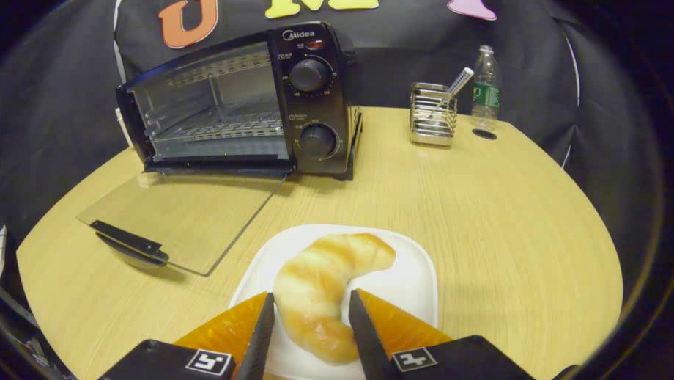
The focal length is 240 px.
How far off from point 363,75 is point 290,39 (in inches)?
20.56

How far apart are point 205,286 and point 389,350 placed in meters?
0.160

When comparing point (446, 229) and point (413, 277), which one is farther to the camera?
point (446, 229)

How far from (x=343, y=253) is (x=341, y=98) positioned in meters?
0.153

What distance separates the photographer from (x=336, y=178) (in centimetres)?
29.2

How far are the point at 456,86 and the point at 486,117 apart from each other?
0.640 feet

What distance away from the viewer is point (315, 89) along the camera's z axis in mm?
200

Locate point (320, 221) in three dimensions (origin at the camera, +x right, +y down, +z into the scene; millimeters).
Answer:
(-16, 34, 229)

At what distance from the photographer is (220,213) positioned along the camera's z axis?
0.244 metres

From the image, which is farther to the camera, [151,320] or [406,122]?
[406,122]

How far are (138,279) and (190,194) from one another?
15.6 centimetres

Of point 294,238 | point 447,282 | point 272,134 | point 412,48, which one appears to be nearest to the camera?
point 447,282

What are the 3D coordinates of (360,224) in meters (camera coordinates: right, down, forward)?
(0.022, 0.037, 0.222)

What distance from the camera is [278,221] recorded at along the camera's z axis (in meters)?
0.231

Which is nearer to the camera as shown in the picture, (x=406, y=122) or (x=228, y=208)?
(x=228, y=208)

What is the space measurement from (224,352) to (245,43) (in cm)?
26.5

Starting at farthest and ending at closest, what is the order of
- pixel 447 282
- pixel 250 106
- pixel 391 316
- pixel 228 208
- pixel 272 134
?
1. pixel 250 106
2. pixel 272 134
3. pixel 228 208
4. pixel 447 282
5. pixel 391 316

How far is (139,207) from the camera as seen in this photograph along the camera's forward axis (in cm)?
26.0

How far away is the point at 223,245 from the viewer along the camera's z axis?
20.2 cm

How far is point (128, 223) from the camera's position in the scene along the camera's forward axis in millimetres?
230

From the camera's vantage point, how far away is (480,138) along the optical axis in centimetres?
40.0

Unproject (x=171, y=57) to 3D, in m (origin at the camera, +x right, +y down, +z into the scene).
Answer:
(-0.639, -0.633, 0.633)

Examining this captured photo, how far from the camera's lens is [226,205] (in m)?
0.254
